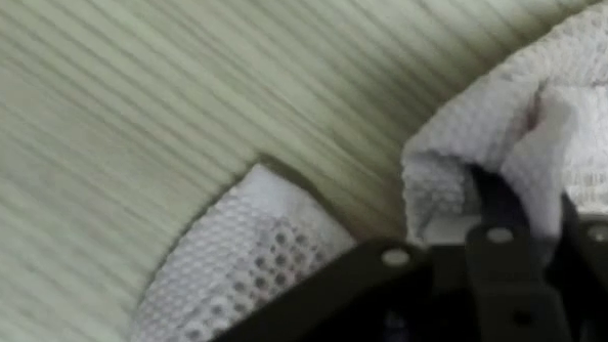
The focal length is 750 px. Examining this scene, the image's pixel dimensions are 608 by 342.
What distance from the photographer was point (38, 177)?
194mm

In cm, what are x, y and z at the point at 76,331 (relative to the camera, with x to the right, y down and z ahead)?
(-5.9, 4.2, 20.6)

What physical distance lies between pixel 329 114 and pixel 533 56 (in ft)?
0.18

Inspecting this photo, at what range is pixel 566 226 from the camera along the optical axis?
131 mm

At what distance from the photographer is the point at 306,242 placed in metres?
0.20

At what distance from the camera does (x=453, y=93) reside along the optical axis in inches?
7.88

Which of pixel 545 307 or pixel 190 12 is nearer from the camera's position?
pixel 545 307

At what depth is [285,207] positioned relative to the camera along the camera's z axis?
0.20 metres

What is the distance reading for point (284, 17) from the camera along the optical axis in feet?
0.62

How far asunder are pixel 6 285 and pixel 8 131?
0.132 feet

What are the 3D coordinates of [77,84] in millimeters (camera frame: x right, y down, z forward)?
(-55, -21, 188)

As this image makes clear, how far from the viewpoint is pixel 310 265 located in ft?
0.65

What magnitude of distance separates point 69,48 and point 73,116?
1.7 centimetres

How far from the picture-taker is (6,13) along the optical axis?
182mm

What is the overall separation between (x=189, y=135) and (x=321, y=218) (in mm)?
41

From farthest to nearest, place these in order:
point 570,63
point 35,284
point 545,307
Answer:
point 35,284 > point 570,63 > point 545,307

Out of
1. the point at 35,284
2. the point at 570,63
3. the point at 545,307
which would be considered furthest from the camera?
the point at 35,284

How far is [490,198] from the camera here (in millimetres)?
150

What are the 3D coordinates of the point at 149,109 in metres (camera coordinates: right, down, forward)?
(-0.038, -0.016, 0.192)

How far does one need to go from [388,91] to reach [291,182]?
0.117 feet

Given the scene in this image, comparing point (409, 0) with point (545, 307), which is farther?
point (409, 0)

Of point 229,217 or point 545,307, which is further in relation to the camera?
point 229,217

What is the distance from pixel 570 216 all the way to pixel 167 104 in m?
0.10
